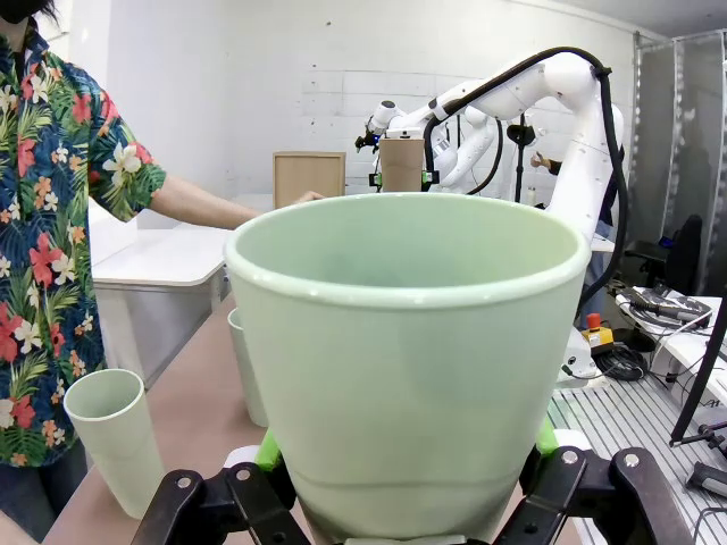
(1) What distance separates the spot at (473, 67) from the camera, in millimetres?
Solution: 3267 mm.
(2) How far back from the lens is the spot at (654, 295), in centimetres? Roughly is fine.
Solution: 109 cm.
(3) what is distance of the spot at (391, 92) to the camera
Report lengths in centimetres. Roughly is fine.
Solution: 333 cm.
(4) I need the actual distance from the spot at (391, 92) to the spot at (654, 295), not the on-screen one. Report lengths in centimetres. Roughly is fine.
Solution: 289 cm.
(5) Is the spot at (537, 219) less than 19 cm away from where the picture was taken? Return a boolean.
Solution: True
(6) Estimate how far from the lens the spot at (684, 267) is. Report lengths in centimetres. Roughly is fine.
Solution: 232 cm.
